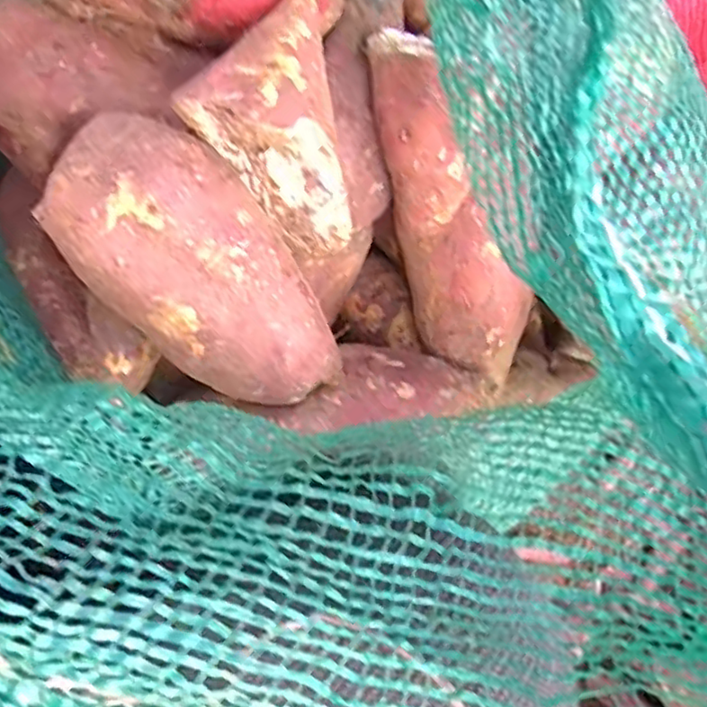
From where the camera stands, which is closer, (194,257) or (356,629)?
(356,629)

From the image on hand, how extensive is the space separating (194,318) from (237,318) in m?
0.01

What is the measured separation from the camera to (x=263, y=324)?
0.21 meters

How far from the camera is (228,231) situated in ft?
0.69

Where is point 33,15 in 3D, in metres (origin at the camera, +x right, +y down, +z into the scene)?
(-0.121, -0.128, 0.247)

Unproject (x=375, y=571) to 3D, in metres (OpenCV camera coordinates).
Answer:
(0.005, 0.048, 0.144)

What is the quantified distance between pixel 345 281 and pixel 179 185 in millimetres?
94

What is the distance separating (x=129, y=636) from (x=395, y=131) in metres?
0.18

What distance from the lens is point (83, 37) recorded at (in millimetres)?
250

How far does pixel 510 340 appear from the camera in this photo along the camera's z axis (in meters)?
0.28

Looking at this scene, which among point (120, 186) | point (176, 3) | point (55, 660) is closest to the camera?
point (55, 660)

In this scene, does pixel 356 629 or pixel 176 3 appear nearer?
pixel 356 629

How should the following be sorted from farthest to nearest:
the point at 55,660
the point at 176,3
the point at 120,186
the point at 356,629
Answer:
the point at 176,3
the point at 120,186
the point at 356,629
the point at 55,660

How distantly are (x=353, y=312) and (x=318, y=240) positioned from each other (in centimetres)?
8.2

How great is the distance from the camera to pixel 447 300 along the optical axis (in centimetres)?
27.1

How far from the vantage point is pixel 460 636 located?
144 mm

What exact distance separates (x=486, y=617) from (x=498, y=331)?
14.1 cm

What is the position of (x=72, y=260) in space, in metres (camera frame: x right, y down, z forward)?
(-0.092, -0.030, 0.213)

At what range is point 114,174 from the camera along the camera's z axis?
20.8cm

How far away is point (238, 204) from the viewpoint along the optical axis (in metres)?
0.22

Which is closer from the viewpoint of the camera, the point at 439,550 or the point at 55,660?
the point at 55,660

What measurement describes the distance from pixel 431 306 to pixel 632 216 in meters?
0.10

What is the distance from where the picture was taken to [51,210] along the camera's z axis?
0.690ft
